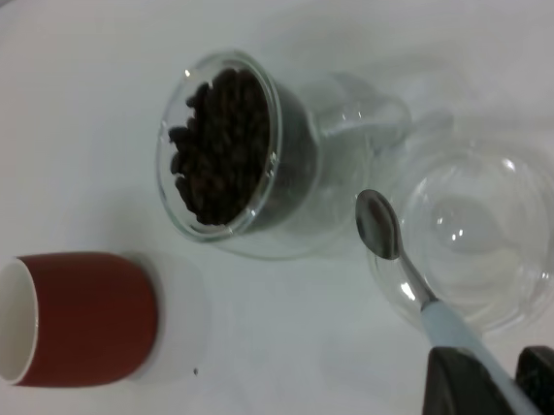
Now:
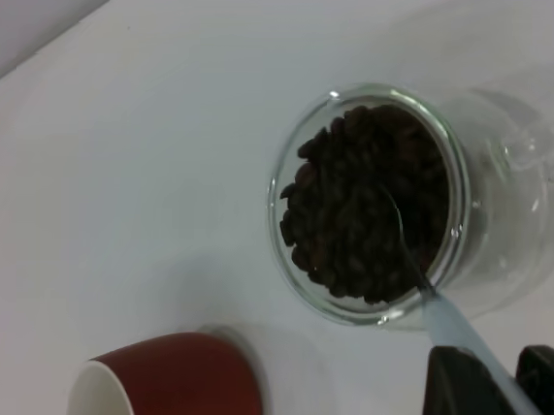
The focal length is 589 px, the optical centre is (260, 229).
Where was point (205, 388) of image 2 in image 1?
[106, 295]
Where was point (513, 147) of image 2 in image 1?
[361, 125]
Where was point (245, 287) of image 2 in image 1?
[159, 220]
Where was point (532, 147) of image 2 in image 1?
[374, 127]
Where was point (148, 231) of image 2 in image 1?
[90, 164]
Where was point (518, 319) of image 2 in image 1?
[344, 262]
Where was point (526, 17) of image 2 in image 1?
[388, 21]
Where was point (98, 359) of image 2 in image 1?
[21, 258]
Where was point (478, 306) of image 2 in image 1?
[320, 250]
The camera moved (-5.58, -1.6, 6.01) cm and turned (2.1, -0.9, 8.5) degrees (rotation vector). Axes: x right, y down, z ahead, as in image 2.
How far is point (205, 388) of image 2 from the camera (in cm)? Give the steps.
Match in image 1: (106, 295)
Lens distortion: small
Without the rotation = (106, 295) rotated by (-2.1, 0.9, -8.5) degrees = (128, 338)
Disparity in x = 128 − 205 = -77 px
Pixels from centre = 128 − 260 = -132 px
Depth = (focal length × move right − pixels from centre × move ahead) / disparity = (589 × (-5.58) − (-132) × 6.01) / (-77) = (-3286.62 − (-793.32)) / (-77) = -2493.3 / (-77) = 32.4 cm
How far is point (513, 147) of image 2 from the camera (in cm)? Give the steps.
Match in image 1: (361, 125)
Lens distortion: small
Without the rotation = (361, 125) rotated by (-2.1, 0.9, -8.5) degrees = (355, 132)
Disparity in x = 355 − 513 = -158 px
Pixels from centre = 355 − 260 = 95 px
Depth = (focal length × move right − pixels from centre × move ahead) / disparity = (589 × (-5.58) − 95 × 6.01) / (-158) = (-3286.62 − 570.95) / (-158) = -3857.57 / (-158) = 24.4 cm
